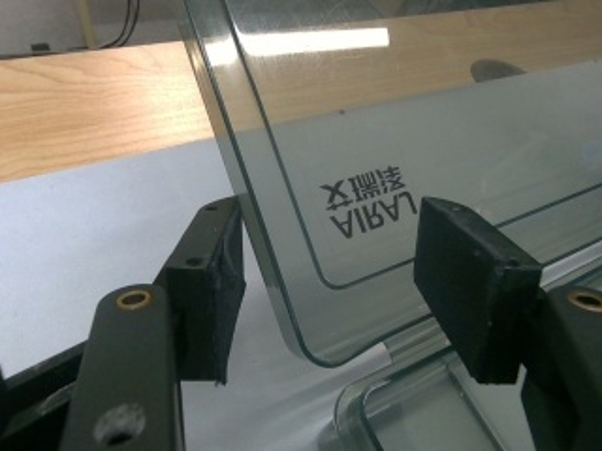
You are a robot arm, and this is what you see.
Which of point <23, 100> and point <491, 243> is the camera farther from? point <23, 100>
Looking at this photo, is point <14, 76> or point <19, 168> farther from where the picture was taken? point <14, 76>
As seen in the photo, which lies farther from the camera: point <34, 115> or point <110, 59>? point <110, 59>
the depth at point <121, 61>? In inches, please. 8.5 inches
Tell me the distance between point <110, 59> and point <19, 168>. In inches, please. 3.3 inches
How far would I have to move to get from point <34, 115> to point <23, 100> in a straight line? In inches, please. 0.5 inches
